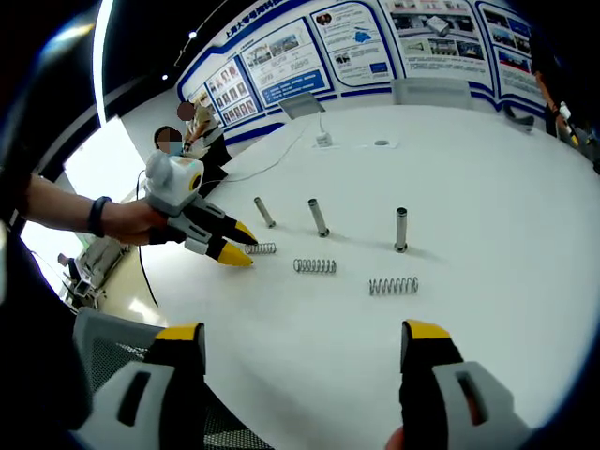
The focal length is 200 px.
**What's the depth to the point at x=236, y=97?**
Approximately 252.6 centimeters.

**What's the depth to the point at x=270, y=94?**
Approximately 226.3 centimeters.

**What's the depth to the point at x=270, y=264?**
Approximately 27.5 centimeters.

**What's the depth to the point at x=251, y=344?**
Approximately 19.1 centimeters.

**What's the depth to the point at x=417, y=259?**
Approximately 20.0 centimeters.

